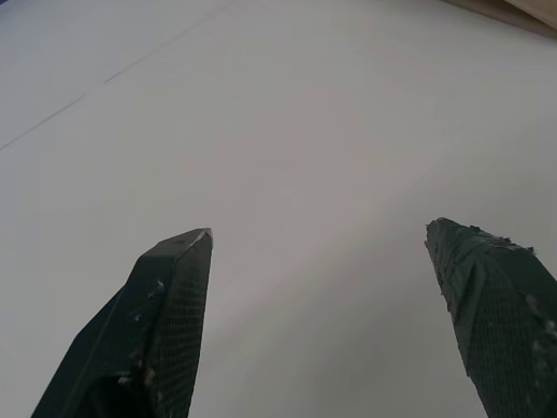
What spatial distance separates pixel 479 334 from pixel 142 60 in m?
0.33

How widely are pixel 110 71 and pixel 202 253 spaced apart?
0.30 meters

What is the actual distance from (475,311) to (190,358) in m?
0.05

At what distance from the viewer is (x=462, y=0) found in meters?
0.26

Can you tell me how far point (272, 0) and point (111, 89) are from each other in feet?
0.46

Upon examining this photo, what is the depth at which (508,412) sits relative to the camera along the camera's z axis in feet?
0.23

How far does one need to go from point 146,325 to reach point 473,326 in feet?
0.19

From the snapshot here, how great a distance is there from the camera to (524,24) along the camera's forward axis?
0.776ft

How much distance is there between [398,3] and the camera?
0.915ft

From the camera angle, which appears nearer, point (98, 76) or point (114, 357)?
point (114, 357)

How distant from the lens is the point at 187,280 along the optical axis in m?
0.08

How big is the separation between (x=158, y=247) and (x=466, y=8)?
0.833ft

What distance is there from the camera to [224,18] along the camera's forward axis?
33.6 cm

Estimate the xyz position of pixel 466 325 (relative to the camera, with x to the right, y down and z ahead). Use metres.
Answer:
(0.037, 0.023, 0.083)

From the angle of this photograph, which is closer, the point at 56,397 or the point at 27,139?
the point at 56,397

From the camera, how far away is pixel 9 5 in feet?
1.48

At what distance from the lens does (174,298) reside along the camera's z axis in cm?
7.2

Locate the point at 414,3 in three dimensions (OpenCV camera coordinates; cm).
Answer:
(8.8, -13.3, 27.4)

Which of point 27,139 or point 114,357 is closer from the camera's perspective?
point 114,357

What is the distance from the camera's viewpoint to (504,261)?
7.1cm

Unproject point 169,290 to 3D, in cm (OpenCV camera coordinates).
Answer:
(-1.7, 1.3, 7.0)
